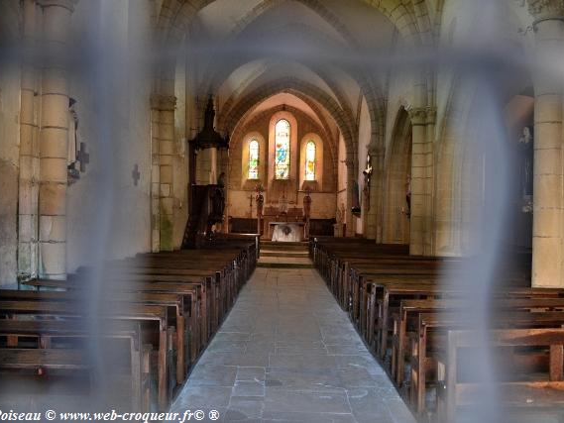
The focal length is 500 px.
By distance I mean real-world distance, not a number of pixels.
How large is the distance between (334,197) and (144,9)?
20.8m

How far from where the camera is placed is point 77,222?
22.9ft

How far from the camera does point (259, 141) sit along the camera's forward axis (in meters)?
29.8

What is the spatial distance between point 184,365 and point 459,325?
228cm

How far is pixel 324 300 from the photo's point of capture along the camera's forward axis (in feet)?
29.7

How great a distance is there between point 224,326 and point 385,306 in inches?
97.2

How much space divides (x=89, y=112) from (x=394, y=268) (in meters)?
4.90

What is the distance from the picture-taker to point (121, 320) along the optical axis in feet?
10.8

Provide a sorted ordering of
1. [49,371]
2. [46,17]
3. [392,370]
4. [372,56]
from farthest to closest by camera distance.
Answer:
[46,17] > [392,370] > [49,371] > [372,56]

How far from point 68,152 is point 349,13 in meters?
10.5

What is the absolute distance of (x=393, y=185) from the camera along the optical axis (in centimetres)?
1542

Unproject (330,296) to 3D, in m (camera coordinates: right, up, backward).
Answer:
(0.93, -1.62, -9.55)

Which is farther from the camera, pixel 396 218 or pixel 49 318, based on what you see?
pixel 396 218

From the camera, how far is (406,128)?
48.6ft

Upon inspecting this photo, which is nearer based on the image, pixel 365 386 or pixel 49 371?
pixel 49 371

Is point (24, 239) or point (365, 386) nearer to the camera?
point (365, 386)

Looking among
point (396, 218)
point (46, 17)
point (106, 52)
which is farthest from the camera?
point (396, 218)

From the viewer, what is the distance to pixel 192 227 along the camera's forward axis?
40.2ft

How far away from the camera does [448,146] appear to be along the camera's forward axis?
1063cm

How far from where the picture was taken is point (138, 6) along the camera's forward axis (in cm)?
922

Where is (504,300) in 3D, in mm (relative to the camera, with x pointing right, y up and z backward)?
(1996, -802, -4494)

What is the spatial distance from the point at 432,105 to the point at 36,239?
8.69 m

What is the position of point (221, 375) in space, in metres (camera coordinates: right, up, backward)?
(-0.54, -1.48, -4.53)
